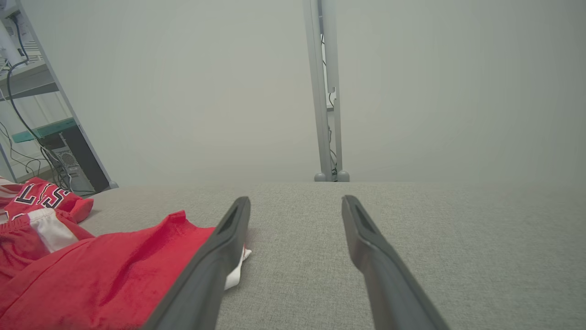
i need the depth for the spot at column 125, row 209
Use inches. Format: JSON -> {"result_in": 16.8}
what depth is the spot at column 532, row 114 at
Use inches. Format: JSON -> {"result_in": 21.0}
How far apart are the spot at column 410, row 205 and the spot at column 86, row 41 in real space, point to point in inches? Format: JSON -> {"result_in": 40.4}
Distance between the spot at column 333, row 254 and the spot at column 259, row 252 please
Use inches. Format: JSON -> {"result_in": 3.4}
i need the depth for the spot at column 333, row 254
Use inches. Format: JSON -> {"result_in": 10.2}
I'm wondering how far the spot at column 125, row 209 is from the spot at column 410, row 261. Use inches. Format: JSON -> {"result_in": 19.0}
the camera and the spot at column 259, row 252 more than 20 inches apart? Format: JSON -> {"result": false}
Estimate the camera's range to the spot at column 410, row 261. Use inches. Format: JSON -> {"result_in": 9.4}
